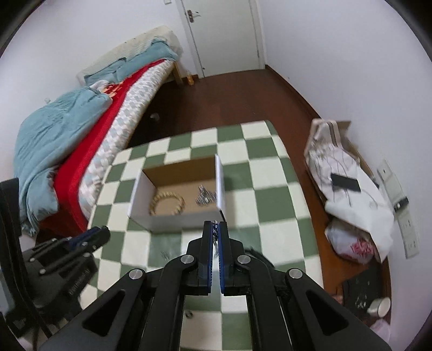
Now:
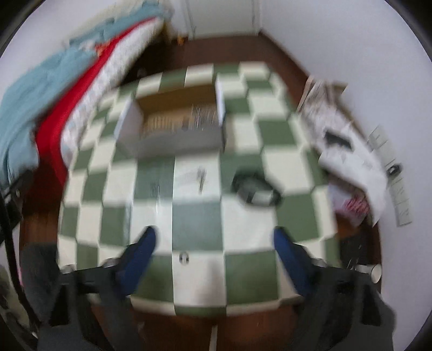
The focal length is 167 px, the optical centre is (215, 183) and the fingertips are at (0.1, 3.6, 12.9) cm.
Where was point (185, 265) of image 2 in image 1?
[190, 319]
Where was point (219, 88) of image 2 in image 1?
[218, 167]
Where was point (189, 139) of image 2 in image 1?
[193, 220]
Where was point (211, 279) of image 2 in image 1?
[210, 331]
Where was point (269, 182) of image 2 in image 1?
[264, 255]
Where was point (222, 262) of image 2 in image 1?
[220, 319]
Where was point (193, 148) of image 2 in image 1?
[197, 226]
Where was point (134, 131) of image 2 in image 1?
[145, 206]
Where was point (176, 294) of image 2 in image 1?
[182, 339]
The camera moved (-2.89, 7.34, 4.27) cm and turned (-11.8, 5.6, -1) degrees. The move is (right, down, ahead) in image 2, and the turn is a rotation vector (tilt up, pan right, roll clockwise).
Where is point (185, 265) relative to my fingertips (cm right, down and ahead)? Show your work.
In image 1: (190, 319)
Lens distortion: too large to triangulate
Estimated depth: about 21.9 cm
Right of the camera: about -4.3 cm
Down from the camera: about 11.9 cm
Offset = (right, down, depth) - fingertips = (-4.3, 11.9, 21.9) - (0.1, 3.6, 12.9) = (-4.4, 8.3, 9.0) cm
If I closed now, would that point be between the fingertips? no
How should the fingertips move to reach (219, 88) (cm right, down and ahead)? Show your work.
In image 1: (218, 167)
Lens distortion: too large to triangulate
Estimated depth: about 25.6 cm
Right of the camera: about 0.7 cm
Down from the camera: about -16.6 cm
Offset = (right, down, depth) - fingertips = (0.7, -16.6, 25.6) - (0.1, 3.6, 12.9) = (0.6, -20.2, 12.7) cm
If I closed now, would that point be between the fingertips? no
